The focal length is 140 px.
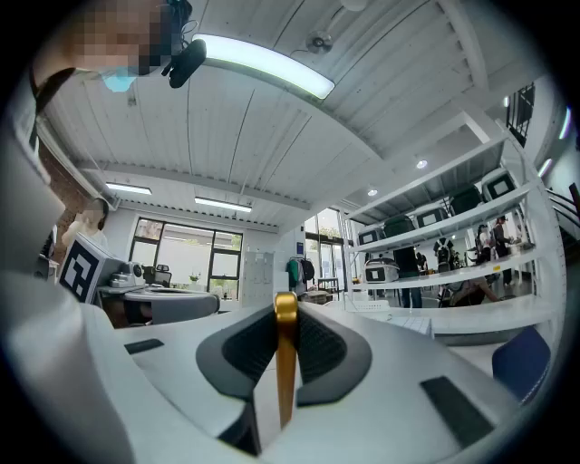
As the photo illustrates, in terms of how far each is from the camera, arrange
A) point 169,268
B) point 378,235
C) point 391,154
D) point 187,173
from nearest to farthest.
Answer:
point 378,235
point 391,154
point 187,173
point 169,268

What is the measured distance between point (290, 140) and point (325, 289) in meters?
4.18

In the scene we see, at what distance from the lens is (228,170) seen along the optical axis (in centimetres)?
210.0

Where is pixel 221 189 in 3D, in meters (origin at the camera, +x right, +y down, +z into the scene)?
(-1.236, -0.749, 2.277)

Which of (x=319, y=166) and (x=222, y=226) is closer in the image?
(x=319, y=166)

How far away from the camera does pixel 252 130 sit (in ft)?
4.76

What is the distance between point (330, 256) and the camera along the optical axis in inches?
213.66

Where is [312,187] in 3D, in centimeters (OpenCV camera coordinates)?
(44.1, -87.5, 262.5)

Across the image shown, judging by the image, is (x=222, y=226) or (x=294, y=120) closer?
(x=294, y=120)

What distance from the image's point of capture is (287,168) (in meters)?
2.12

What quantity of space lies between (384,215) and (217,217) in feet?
13.00

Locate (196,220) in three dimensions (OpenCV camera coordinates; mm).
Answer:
(-2713, -306, 3517)

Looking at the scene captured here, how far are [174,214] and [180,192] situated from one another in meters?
1.04

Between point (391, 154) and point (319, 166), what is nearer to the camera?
point (391, 154)

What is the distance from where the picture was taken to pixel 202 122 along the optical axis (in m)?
1.24

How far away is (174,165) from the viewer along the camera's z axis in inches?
69.86

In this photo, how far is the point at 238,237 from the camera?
4176mm

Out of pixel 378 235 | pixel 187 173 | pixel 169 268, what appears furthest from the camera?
pixel 169 268

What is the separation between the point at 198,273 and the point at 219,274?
64.0 centimetres

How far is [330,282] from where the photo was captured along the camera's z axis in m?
4.50

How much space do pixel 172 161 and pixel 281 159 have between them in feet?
5.94

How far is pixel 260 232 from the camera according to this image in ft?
14.00

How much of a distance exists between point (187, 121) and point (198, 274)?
328.9 centimetres
